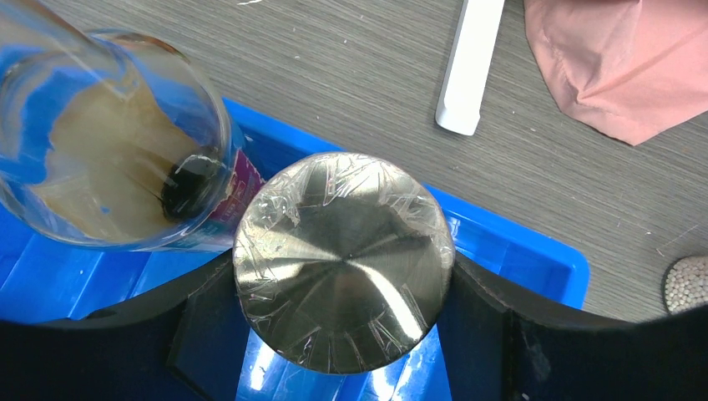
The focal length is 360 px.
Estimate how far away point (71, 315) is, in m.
0.25
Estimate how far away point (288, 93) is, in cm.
28.8
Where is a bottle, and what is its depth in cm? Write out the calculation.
Position in the image: (131, 177)
Endpoints: (131, 32), (131, 250)
Size in pixels = 250 - 32 = 218 px
Actual size: about 6.0 cm
Distance = focal length * actual size / size in pixels = 360 * 6.0 / 218 = 9.9 cm
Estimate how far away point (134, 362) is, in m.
0.06
